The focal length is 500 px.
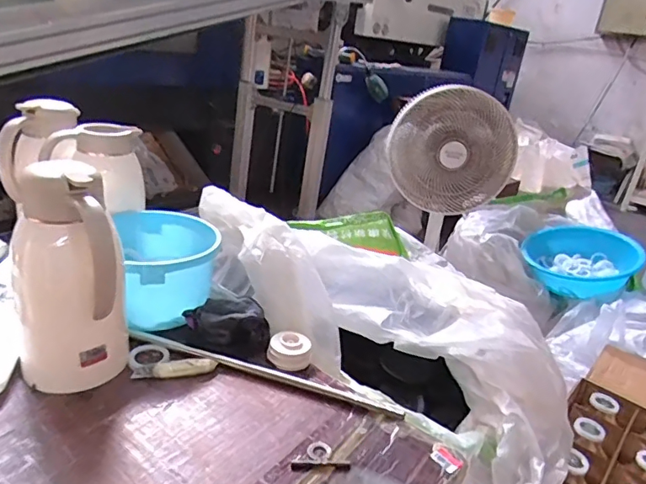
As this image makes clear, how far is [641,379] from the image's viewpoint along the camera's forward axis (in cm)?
139.3

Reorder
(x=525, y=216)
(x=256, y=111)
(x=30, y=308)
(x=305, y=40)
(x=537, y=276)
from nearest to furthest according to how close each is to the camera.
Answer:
(x=30, y=308), (x=537, y=276), (x=525, y=216), (x=256, y=111), (x=305, y=40)

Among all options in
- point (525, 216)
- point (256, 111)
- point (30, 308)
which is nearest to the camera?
point (30, 308)

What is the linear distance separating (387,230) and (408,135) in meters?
0.34

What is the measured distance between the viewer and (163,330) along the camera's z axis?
78.3cm

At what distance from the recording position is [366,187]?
2928mm

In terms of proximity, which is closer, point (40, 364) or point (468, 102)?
point (40, 364)

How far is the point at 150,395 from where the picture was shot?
0.66m

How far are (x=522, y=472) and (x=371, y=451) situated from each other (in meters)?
0.23

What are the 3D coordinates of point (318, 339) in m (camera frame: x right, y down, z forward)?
(-0.007, 0.167, 0.861)

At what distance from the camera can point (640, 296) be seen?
1571mm

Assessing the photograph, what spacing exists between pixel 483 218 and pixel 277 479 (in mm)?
1464

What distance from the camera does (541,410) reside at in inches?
30.79

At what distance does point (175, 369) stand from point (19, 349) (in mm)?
198

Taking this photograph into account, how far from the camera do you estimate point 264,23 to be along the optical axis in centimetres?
236.4

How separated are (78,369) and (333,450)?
344 millimetres

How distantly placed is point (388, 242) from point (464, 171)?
14.58 inches

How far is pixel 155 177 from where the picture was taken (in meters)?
2.62

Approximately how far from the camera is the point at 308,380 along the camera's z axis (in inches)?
28.51

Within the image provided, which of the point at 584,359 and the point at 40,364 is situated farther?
the point at 584,359

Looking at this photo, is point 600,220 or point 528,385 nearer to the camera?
point 528,385

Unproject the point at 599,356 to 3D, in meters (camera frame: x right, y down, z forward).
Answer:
(0.784, 0.325, 1.401)

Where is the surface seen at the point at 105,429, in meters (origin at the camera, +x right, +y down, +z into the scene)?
(-0.259, 0.224, 0.606)
